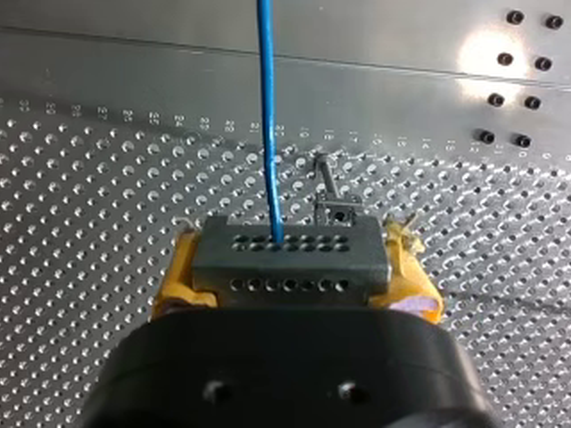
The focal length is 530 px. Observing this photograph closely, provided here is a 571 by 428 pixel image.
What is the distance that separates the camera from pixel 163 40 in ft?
1.33

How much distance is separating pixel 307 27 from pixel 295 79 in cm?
3.9

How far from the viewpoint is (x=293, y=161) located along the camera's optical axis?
44.2cm

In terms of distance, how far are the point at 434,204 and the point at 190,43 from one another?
238 millimetres

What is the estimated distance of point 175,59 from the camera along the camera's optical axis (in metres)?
0.41

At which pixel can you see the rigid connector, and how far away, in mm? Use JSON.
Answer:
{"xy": [288, 263], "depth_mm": 116}

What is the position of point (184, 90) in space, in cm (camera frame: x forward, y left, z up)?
(42.0, 7.9, 9.7)

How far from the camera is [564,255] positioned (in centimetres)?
47.6

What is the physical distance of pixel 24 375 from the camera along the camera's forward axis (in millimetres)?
516

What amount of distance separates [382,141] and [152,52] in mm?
193

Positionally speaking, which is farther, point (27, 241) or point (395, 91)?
point (27, 241)

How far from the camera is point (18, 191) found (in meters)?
0.45

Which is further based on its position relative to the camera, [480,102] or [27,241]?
[27,241]

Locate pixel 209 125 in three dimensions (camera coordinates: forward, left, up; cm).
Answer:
(43.0, 6.1, 7.1)

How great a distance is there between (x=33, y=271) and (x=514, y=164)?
16.74 inches

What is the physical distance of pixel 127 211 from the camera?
456 millimetres

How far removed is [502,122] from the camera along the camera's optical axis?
43.1 centimetres
